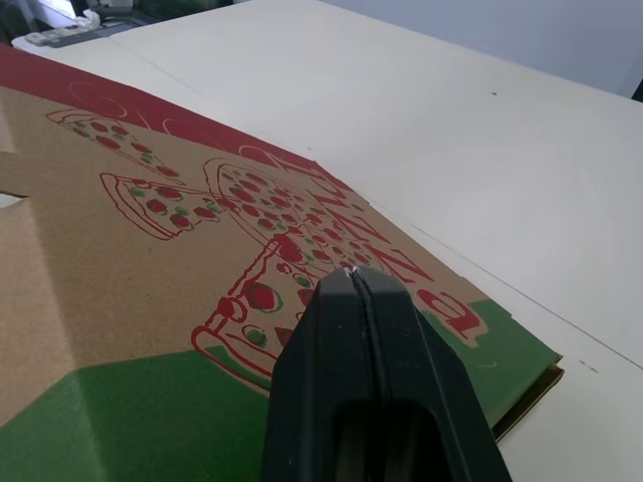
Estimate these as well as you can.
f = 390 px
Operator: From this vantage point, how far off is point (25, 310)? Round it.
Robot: Around 3 inches.
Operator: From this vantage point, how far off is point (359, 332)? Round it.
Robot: Around 3 inches.
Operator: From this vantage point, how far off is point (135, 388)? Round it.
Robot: Around 3 inches.
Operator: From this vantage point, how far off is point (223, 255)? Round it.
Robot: Around 4 inches.
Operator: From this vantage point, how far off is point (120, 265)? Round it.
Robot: Around 3 inches.
